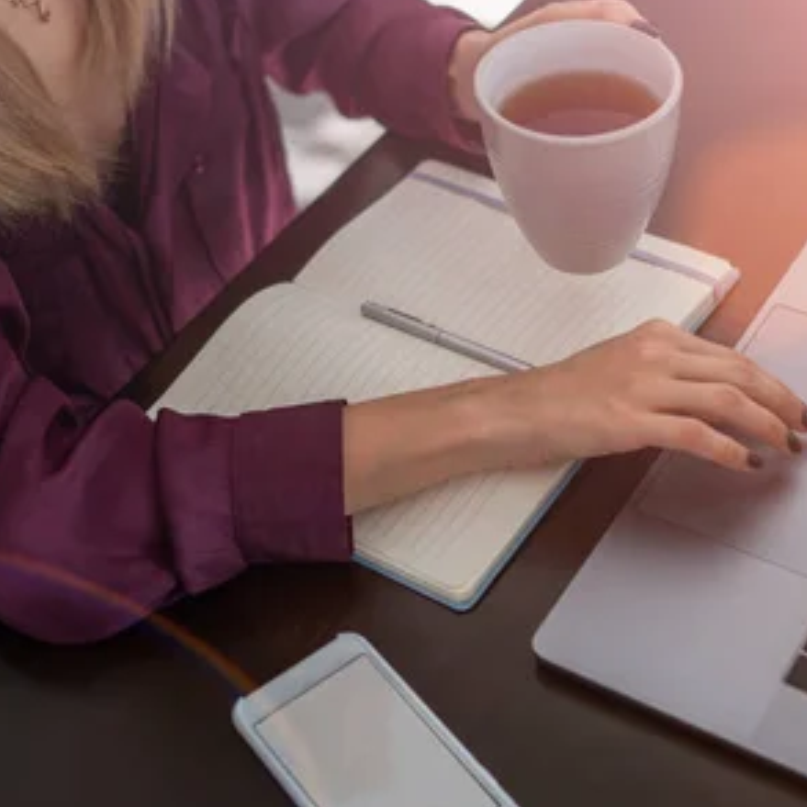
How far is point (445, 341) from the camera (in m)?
0.799
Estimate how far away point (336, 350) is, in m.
0.805
